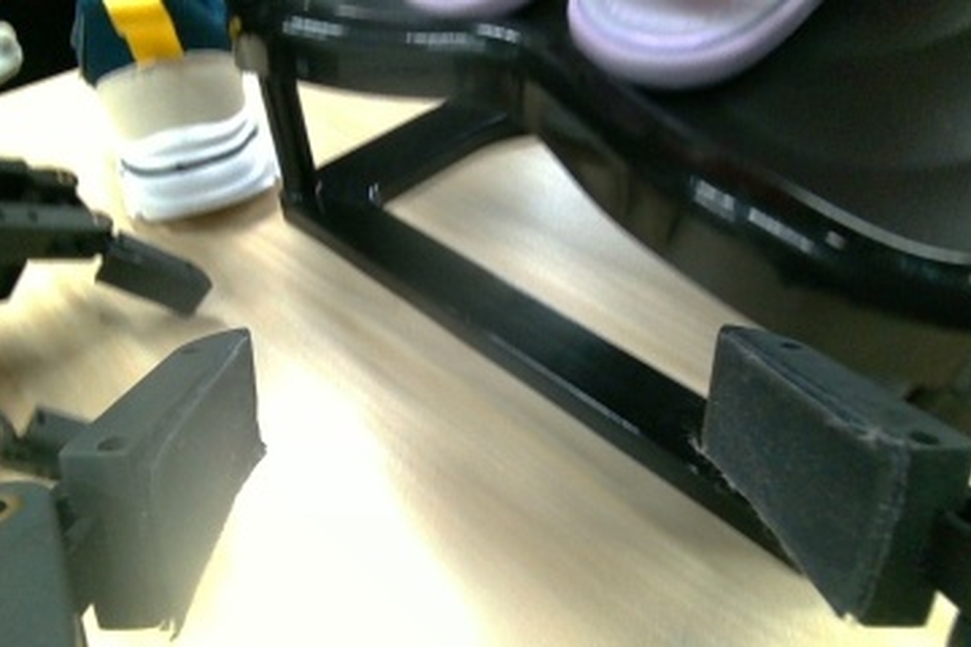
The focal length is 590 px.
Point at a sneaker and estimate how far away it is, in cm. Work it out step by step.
Pixel: (675, 47)
Edges: (578, 44), (778, 44)
Size in the image = 778 - 578 = 200 px
Actual size ≈ 4.3 cm
Distance = focal length * actual size / size in the image = 590 * 4.3 / 200 = 12.7 cm
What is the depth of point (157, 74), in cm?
25.3
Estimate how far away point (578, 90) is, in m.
0.140
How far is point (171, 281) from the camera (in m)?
0.233
